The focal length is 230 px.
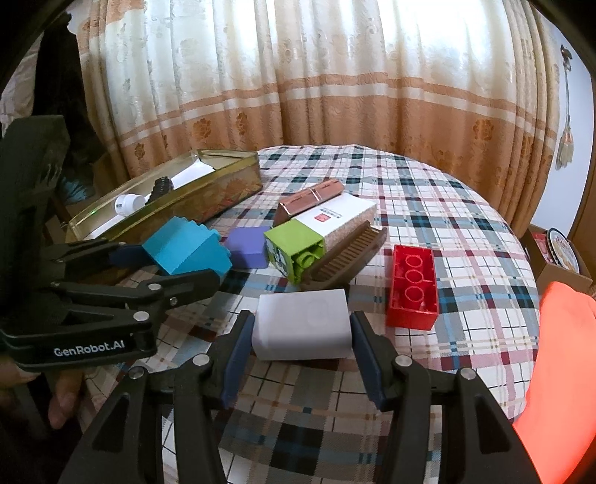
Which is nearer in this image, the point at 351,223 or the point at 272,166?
the point at 351,223

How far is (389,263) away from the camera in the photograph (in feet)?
0.592

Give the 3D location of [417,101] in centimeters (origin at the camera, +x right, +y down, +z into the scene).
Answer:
(31.0, -41.3, 44.4)

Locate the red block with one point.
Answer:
(412, 287)

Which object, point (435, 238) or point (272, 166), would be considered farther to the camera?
point (272, 166)

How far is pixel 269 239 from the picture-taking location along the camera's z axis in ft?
0.565

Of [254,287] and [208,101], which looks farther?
[208,101]

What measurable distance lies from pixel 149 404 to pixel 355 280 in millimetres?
154

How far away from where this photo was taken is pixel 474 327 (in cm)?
11.4

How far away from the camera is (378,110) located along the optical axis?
47.4 centimetres

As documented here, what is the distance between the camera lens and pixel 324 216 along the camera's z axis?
19.9 centimetres

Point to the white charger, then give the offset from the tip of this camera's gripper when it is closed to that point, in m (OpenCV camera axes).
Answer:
(303, 324), offset (0.000, -0.002, -0.017)

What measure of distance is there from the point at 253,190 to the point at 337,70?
1.498 ft

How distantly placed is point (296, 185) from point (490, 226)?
0.868 feet

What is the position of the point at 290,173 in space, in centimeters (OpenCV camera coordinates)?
(-1.7, -13.7, 36.1)

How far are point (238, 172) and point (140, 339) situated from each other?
0.796 ft

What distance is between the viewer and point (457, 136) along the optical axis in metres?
0.500

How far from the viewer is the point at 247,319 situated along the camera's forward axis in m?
0.108

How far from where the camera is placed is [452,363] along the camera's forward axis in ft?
0.329
